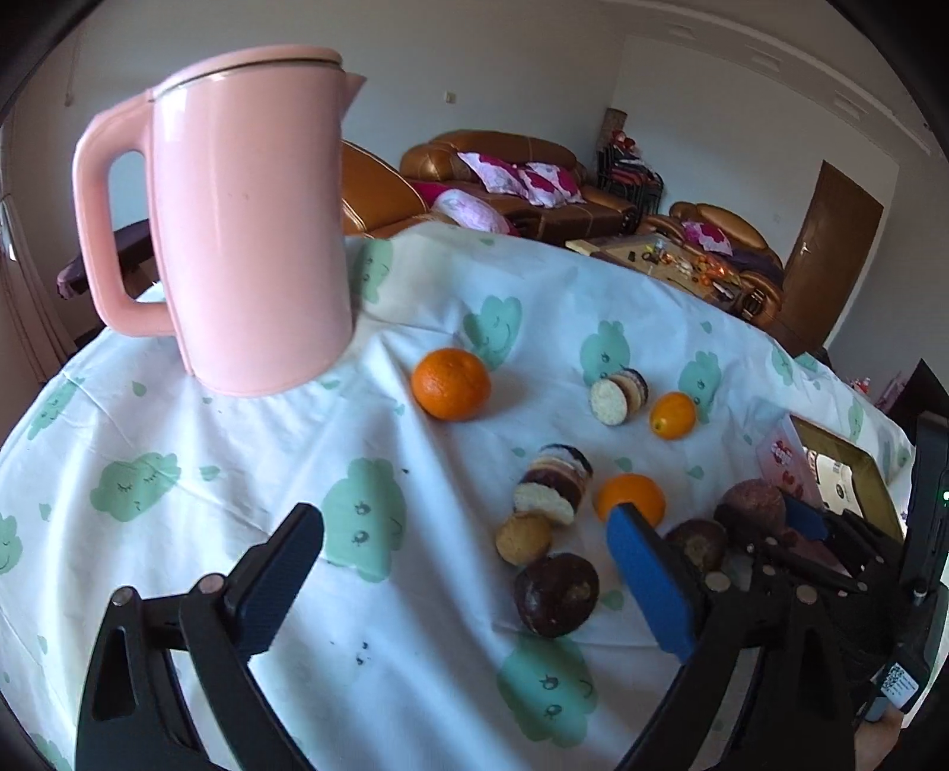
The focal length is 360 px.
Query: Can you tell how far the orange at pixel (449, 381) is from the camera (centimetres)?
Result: 20.3
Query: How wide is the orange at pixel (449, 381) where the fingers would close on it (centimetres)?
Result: 4.7
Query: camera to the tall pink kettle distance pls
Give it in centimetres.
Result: 11.2
